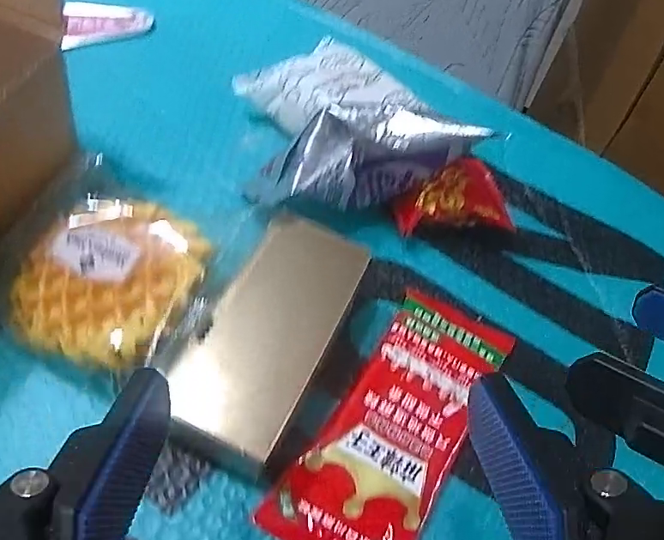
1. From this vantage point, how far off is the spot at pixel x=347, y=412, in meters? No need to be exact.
Somewhere near 0.20 meters.
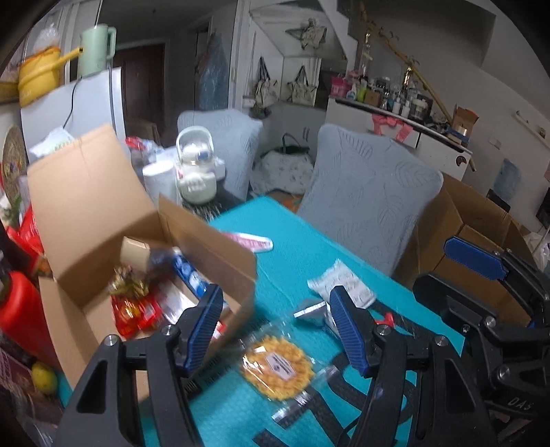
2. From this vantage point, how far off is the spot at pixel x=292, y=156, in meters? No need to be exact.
Somewhere near 1.74 meters.
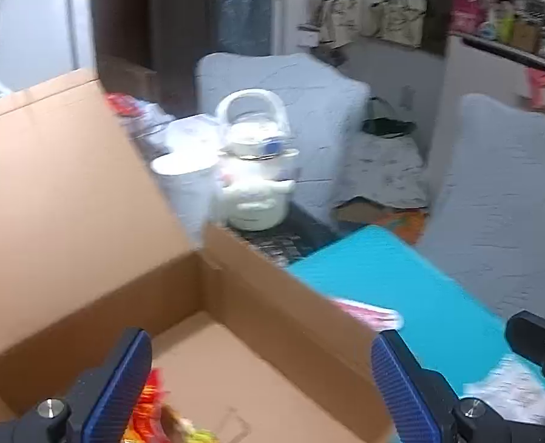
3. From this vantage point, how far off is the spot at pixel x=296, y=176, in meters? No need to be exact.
Somewhere near 0.66 meters.
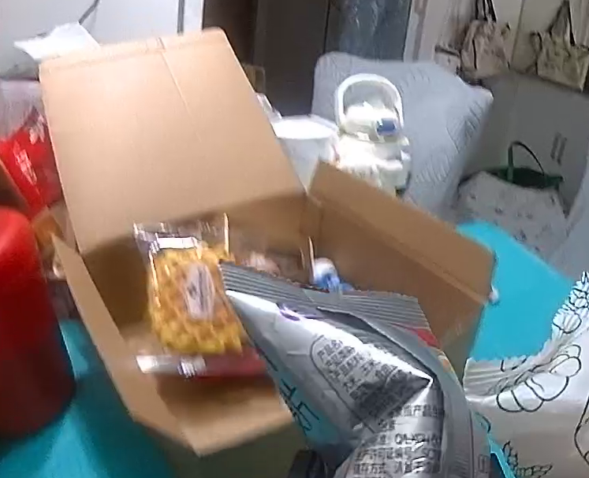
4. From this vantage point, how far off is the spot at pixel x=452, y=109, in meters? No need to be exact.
Somewhere near 0.73 meters.
